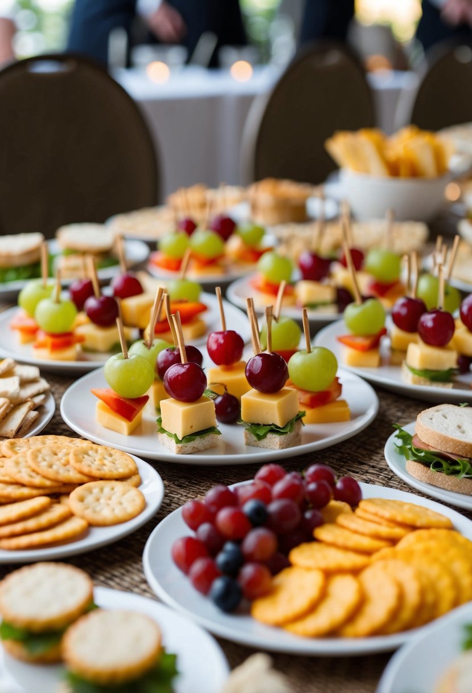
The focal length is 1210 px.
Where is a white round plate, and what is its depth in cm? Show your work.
Pixel: (230, 436)
Edge pixels: (64, 419), (362, 427)
Size in the image = √((362 − 64)² + (427 − 419)²) = 298 px
True size ≈ 19.9 cm
Distance = focal length × true size / size in the image = 1210 × 19.9 / 298 = 80.8 cm
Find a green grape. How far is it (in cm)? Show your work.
Pixel: (313, 369)
Edge pixels: (288, 374), (337, 363)
Size in the image = √((337 − 288)² + (374 − 363)²) = 50 px
True size ≈ 3.4 cm
Distance = focal length × true size / size in the image = 1210 × 3.4 / 50 = 82.3 cm
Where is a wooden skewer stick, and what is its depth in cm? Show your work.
Pixel: (352, 273)
Edge pixels: (344, 241), (359, 304)
Size in the image = √((359 − 344)² + (304 − 241)²) = 65 px
True size ≈ 5.0 cm
Distance = focal length × true size / size in the image = 1210 × 5.0 / 65 = 93.1 cm
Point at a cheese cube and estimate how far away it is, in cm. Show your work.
Pixel: (269, 407)
Edge pixels: (241, 409), (298, 404)
Size in the image = √((298 − 241)² + (409 − 404)²) = 57 px
True size ≈ 3.7 cm
Distance = focal length × true size / size in the image = 1210 × 3.7 / 57 = 78.5 cm
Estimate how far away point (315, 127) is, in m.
1.76
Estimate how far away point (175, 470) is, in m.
0.78
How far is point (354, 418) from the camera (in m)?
0.83
